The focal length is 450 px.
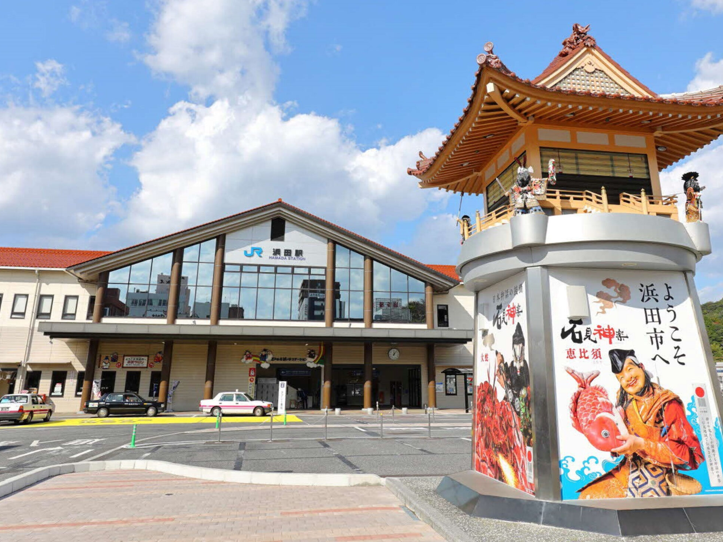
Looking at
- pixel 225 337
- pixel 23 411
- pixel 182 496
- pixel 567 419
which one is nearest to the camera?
pixel 567 419

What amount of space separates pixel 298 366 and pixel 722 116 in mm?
27922

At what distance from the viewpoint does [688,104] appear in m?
8.96

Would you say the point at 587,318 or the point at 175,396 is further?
the point at 175,396

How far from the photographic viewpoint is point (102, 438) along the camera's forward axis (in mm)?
17243

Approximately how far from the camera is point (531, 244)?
7.71 metres

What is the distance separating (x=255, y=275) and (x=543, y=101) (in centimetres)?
2563

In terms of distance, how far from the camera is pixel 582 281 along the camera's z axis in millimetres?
7813

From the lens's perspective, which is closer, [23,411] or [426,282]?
[23,411]

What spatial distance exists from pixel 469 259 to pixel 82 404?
29.6 m

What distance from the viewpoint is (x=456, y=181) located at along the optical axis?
12.9 meters

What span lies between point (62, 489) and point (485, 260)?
399 inches

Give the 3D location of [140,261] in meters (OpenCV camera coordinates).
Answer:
(-15.79, -0.66, 30.37)

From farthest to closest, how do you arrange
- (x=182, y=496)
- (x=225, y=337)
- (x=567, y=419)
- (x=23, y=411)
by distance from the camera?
(x=225, y=337), (x=23, y=411), (x=182, y=496), (x=567, y=419)

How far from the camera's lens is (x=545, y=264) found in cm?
776

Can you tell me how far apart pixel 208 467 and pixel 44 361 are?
25.0 metres

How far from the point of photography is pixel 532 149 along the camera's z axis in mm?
9380

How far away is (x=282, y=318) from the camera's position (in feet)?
103

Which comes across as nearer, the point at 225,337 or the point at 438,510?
the point at 438,510

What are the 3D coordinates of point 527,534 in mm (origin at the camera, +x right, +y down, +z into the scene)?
(2296, 3697, 6500)

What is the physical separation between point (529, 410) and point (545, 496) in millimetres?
1233

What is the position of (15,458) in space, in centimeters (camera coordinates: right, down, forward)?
(-1062, 577, 1272)

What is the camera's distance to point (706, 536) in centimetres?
661
